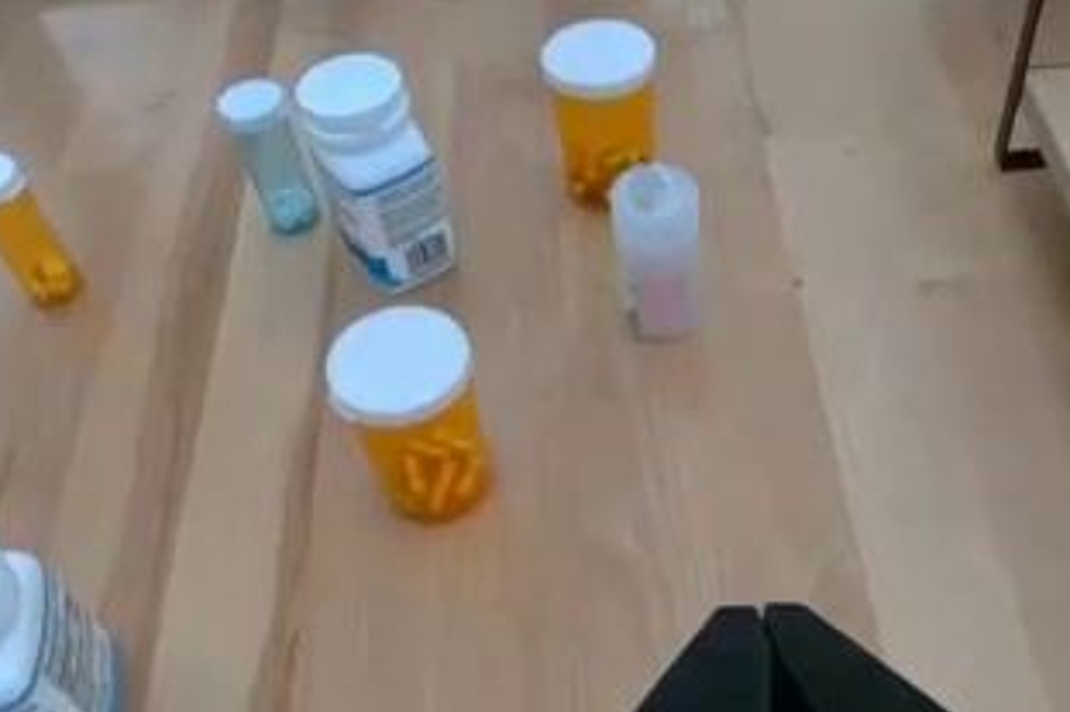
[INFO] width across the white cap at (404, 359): 0.044 m
